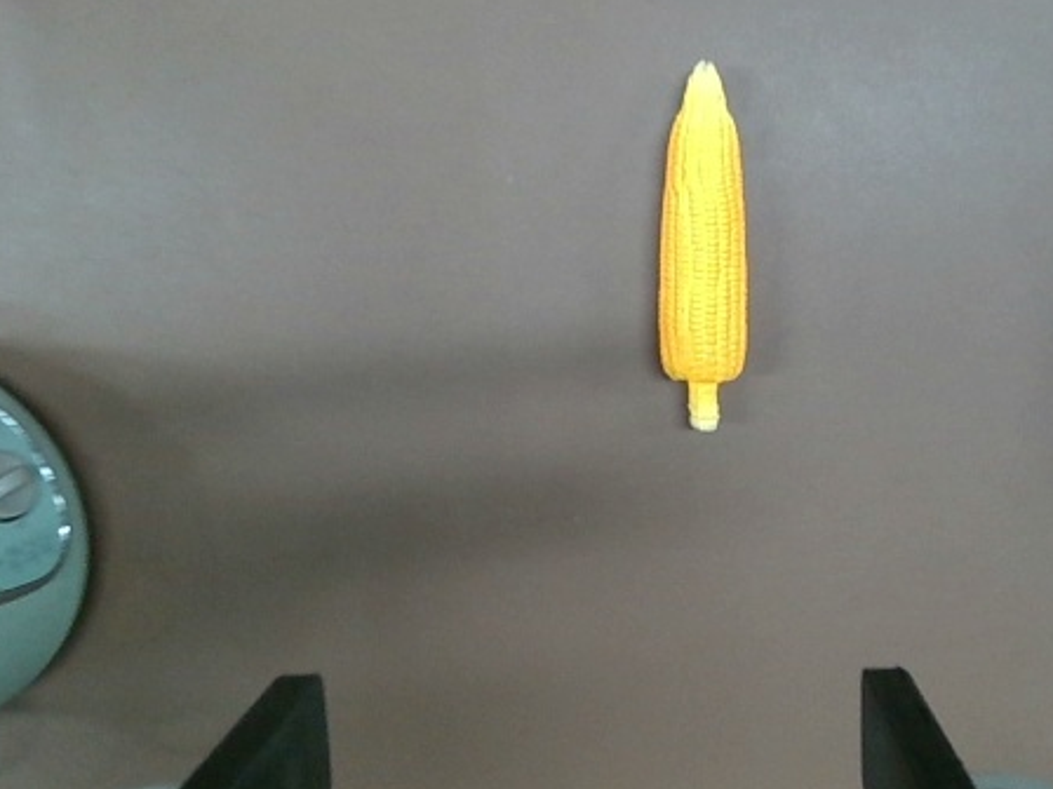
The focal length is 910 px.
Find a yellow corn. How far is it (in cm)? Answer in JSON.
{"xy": [701, 313], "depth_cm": 50.4}
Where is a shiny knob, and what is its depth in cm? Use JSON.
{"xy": [1, 482], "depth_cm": 50.2}
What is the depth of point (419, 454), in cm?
56.3
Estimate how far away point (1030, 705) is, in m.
0.569
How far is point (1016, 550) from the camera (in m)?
0.556
